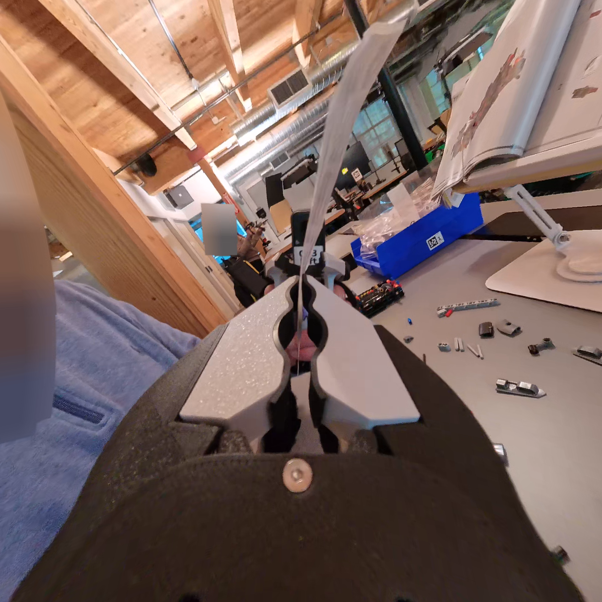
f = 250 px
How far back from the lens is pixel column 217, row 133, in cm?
478 cm
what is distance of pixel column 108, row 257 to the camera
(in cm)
71 cm
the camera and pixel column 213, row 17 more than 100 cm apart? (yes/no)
yes
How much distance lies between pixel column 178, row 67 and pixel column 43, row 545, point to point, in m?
4.83 m
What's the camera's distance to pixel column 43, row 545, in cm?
20 cm
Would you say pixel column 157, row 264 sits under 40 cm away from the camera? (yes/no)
no
